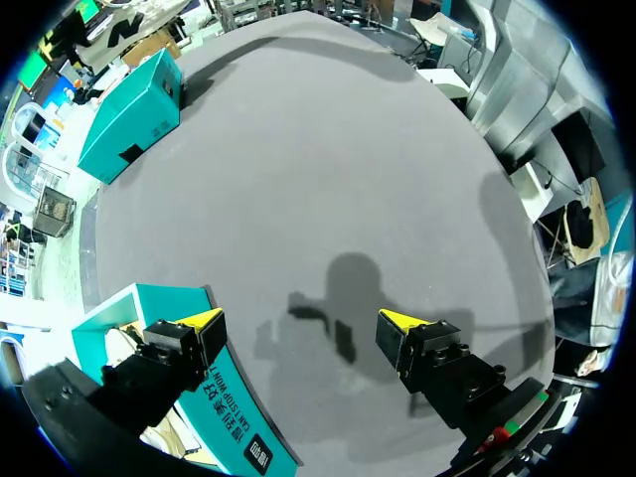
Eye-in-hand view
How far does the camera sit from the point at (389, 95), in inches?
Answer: around 13.6 inches
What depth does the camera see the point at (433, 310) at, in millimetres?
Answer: around 254 millimetres
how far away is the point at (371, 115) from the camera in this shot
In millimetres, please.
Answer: around 336 millimetres
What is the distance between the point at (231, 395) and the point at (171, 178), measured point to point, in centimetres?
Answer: around 40.1 centimetres
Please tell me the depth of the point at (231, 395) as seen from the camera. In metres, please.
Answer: around 0.206 metres
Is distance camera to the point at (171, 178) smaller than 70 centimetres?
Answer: yes
